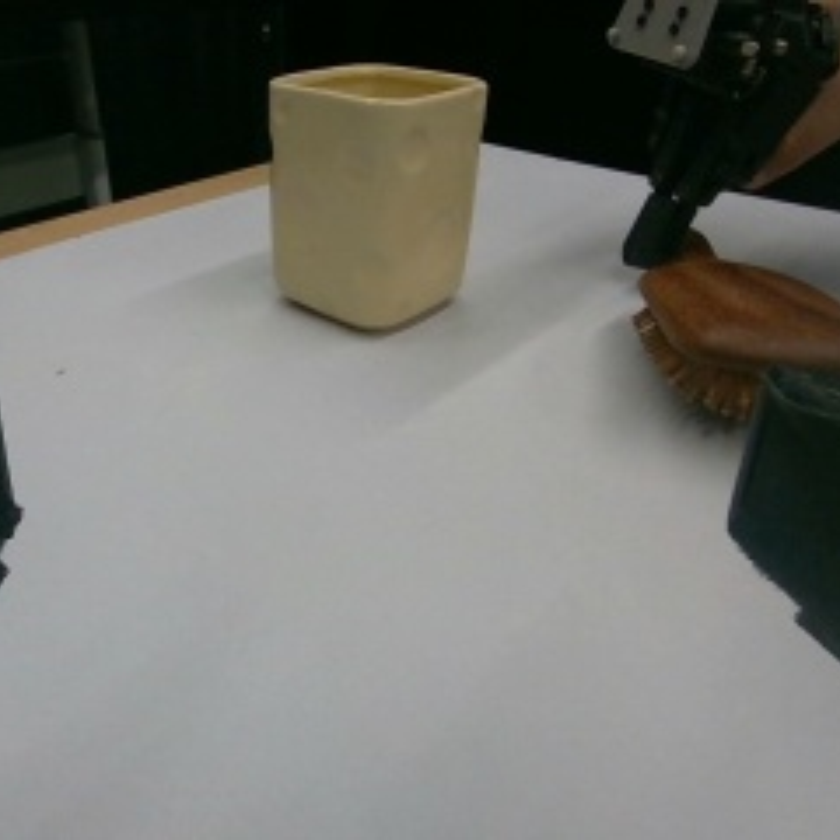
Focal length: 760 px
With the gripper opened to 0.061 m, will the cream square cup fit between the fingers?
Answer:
nope
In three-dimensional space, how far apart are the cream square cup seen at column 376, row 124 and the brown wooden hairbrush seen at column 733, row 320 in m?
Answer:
0.165 m
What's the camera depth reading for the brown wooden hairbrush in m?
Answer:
0.302 m
